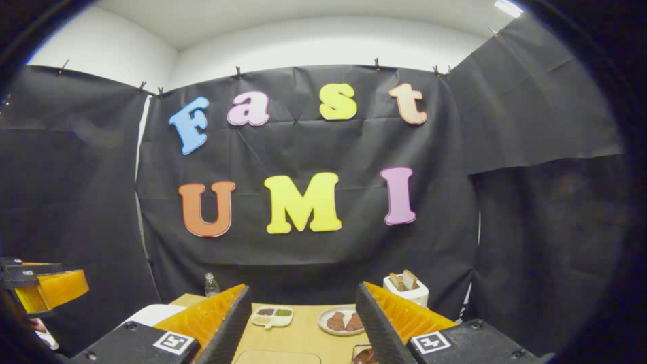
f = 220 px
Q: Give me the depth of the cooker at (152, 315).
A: ~35.2 cm.
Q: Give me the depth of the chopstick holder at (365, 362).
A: ~36.1 cm.
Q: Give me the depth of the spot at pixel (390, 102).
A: ~114.5 cm.
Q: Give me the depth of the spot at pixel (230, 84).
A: ~110.4 cm.
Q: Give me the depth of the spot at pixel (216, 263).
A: ~92.5 cm.
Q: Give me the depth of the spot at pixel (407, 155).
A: ~107.8 cm.
